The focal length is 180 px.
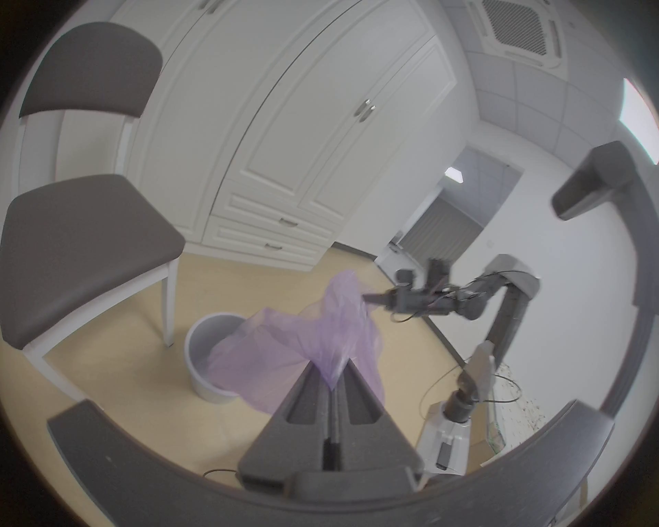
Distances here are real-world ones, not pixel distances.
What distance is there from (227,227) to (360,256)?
2.05 metres

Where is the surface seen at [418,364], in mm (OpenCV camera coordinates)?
(728, 816, 1239)

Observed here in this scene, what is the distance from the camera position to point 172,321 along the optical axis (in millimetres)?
393

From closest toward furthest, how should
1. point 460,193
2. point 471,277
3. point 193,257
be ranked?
1. point 193,257
2. point 471,277
3. point 460,193

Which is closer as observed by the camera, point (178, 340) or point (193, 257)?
point (178, 340)

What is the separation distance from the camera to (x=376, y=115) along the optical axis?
28.53 inches

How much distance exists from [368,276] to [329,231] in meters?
1.16

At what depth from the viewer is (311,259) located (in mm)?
1274

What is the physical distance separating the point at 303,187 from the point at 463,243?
6618mm

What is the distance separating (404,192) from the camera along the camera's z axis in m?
2.06

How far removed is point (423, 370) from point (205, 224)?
1.78 metres

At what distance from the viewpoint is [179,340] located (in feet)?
1.56

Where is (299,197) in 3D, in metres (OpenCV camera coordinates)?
(-0.154, -0.351, 0.886)

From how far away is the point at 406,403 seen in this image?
84.0cm

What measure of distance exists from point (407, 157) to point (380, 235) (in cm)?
110.2

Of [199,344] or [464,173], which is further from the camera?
[464,173]

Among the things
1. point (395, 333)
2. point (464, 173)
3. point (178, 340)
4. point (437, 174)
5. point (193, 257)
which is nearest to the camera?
point (178, 340)

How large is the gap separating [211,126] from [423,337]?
2.31 metres

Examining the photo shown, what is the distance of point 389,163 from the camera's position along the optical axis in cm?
98.3

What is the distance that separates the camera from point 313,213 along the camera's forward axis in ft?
3.30

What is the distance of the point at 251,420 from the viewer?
428 mm

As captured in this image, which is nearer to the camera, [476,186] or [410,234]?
[476,186]

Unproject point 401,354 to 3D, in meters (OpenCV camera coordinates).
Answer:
(0.554, 0.690, 1.221)
